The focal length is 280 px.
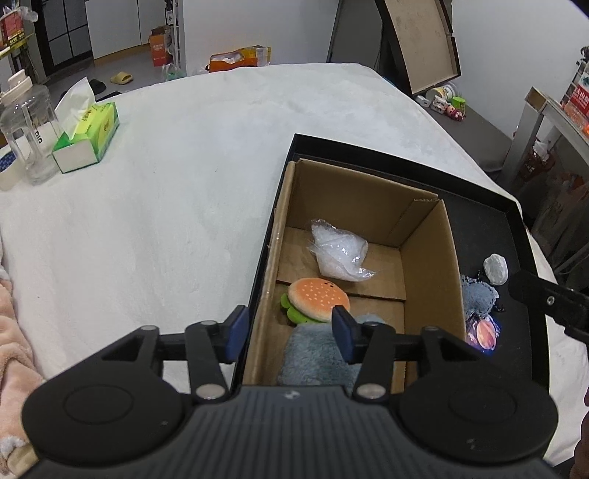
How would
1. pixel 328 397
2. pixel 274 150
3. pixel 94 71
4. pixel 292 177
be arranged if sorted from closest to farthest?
pixel 328 397
pixel 292 177
pixel 274 150
pixel 94 71

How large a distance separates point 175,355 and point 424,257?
242 mm

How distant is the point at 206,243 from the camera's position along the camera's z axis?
297mm

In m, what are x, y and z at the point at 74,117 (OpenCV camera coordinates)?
(-0.376, -0.224, 0.327)

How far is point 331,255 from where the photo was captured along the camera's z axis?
0.251 meters

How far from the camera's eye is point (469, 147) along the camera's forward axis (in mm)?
561

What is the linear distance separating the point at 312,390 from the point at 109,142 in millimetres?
530

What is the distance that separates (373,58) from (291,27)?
50.8 cm

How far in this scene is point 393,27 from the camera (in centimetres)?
51.7

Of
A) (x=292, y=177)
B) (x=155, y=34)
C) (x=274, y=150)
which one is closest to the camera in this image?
(x=292, y=177)

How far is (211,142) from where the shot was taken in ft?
1.321

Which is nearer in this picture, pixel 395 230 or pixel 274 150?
pixel 395 230

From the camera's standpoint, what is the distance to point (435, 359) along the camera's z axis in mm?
71

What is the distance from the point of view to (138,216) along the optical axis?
0.310m

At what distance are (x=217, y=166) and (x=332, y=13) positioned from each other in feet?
5.133

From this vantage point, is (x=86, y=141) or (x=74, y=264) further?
(x=86, y=141)

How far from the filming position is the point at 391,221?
274 millimetres

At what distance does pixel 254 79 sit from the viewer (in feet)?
1.777

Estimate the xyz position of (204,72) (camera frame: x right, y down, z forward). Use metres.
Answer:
(-0.438, -0.890, 1.152)

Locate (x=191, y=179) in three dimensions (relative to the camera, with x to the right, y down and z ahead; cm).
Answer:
(-13.5, -9.2, 35.3)

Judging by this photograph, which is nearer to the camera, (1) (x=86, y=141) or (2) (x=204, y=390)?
(2) (x=204, y=390)

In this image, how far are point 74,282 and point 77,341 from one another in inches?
2.95

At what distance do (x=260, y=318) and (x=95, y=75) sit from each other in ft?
8.004
